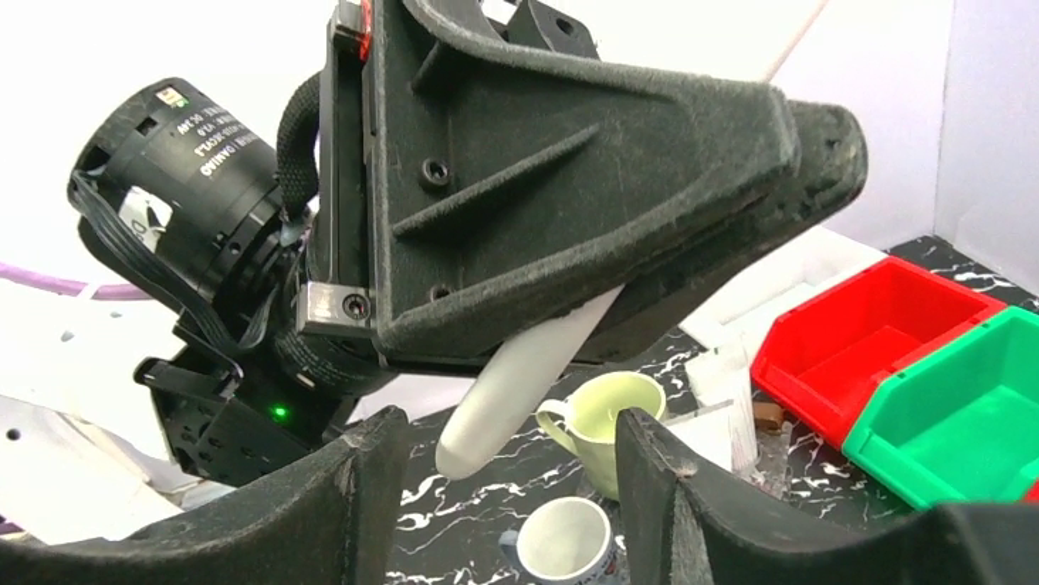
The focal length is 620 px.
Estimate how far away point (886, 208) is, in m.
0.721
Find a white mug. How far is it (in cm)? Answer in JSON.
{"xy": [562, 547], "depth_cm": 46.1}
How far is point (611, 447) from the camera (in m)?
0.498
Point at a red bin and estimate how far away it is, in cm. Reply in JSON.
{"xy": [860, 341], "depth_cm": 62.7}
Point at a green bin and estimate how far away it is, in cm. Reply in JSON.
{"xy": [1016, 412], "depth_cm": 51.3}
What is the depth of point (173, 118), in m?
0.187
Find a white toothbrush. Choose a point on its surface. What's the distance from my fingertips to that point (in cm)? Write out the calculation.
Where the fingertips would meet: pixel (508, 420), depth ≈ 14.9 cm
White toothbrush: pixel (513, 391), depth ≈ 13.3 cm
Forward = object depth - fingertip depth = 13.3 - 14.9 = -1.6 cm
Right of the fingertips ≈ 0.2 cm
Down from the fingertips ≈ -0.8 cm
Distance = √(forward² + right² + down²) = √((-1.6)² + 0.2² + (-0.8)²) = 1.8 cm
